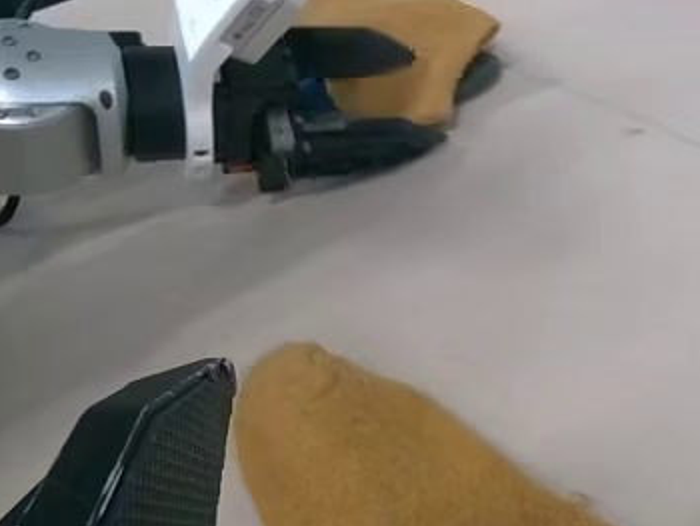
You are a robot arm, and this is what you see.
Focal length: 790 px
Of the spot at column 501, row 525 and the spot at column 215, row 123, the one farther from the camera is the spot at column 215, row 123.
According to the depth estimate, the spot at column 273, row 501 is 22.1 centimetres from the camera.
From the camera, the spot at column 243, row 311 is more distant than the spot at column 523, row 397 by 6.0 centimetres.
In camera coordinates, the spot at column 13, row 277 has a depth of 34.3 centimetres.
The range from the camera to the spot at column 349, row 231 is 32.4 centimetres.
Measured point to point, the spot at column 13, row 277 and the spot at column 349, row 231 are 14.6 centimetres apart.
